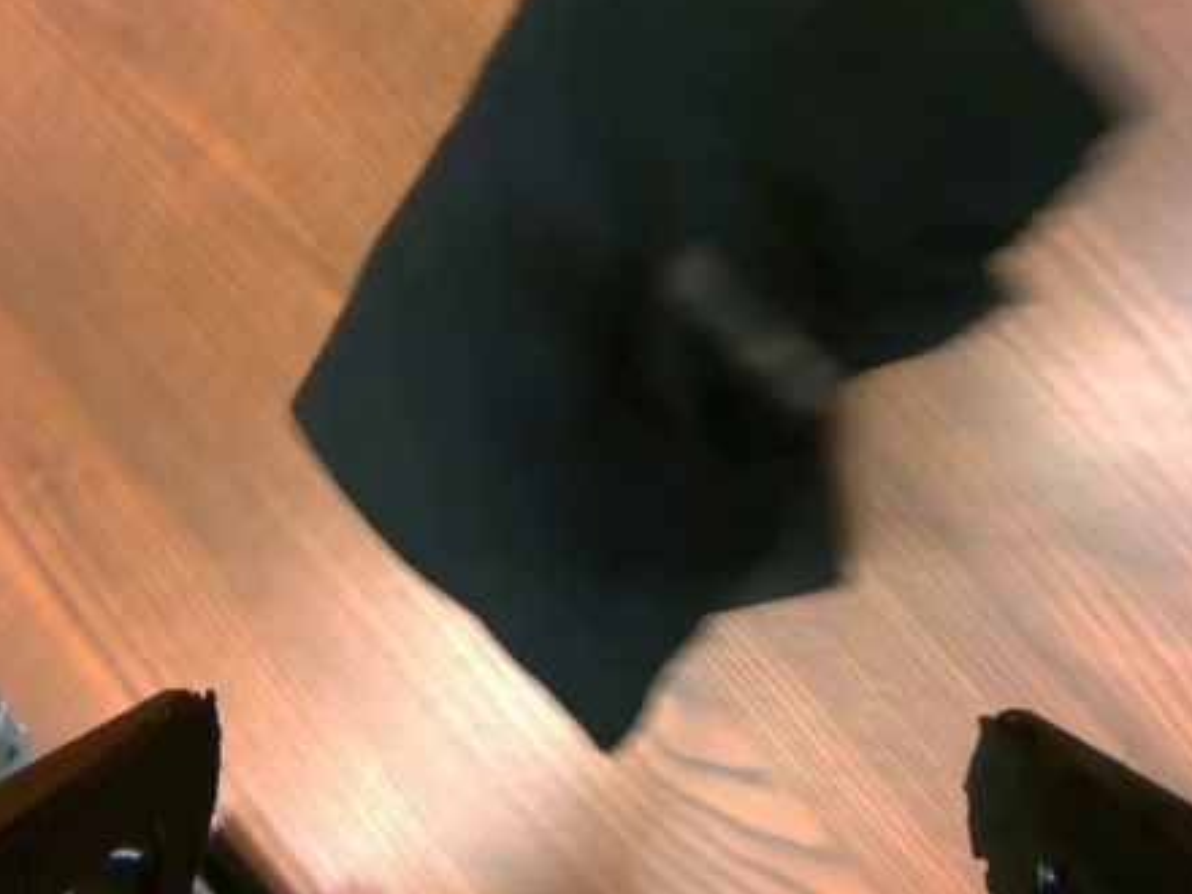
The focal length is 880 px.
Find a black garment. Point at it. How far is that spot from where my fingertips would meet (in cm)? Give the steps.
Where the fingertips would meet: pixel (594, 746), depth ≈ 9.5 cm
Black garment: pixel (776, 123), depth ≈ 20.5 cm
Forward = object depth - fingertip depth = 20.5 - 9.5 = 11.0 cm
Right of the fingertips ≈ 4.1 cm
Down from the fingertips ≈ -10.6 cm
Total distance = √(forward² + right² + down²) = √(11.0² + 4.1² + (-10.6)²) = 15.8 cm
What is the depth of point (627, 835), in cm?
29.0
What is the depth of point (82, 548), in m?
0.352
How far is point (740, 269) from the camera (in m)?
0.208
